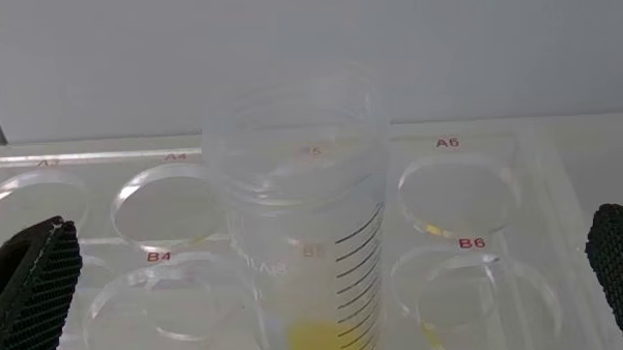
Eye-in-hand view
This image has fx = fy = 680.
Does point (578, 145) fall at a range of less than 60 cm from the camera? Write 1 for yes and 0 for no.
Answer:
1
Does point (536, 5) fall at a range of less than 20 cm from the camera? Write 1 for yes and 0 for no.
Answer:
0
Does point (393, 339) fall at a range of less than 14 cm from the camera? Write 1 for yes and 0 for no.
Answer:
0
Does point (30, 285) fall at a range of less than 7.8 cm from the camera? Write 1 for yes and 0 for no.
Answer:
0
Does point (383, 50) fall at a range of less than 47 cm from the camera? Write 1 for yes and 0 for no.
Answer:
1
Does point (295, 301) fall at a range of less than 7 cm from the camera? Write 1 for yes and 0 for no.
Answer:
0
